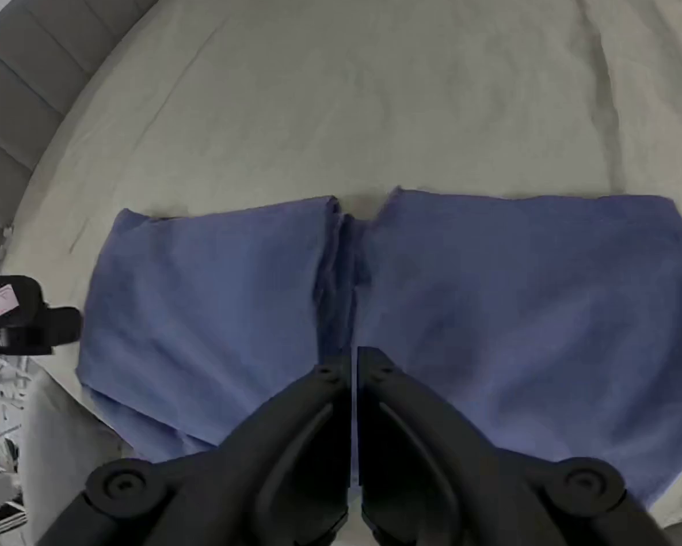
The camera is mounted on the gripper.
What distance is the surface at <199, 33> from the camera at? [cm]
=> 39.9
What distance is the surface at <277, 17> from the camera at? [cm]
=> 33.0
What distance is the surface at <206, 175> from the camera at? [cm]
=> 26.7
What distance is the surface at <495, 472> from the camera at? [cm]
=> 5.2
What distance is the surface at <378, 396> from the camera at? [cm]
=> 8.3
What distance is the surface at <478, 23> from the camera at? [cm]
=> 22.0
